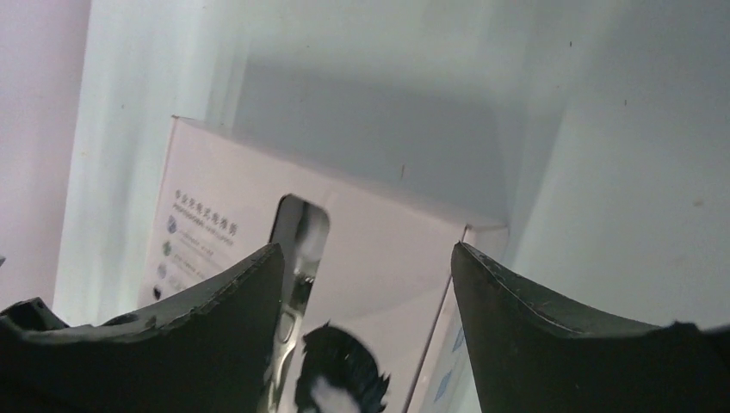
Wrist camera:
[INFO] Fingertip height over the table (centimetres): 9.5
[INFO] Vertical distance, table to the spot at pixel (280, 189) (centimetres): 6.2
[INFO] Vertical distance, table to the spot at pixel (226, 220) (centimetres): 6.3
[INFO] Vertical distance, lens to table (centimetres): 21.7
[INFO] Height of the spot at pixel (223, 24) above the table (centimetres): 0.0
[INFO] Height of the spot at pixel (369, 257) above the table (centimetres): 6.3
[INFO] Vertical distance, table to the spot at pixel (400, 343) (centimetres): 6.0
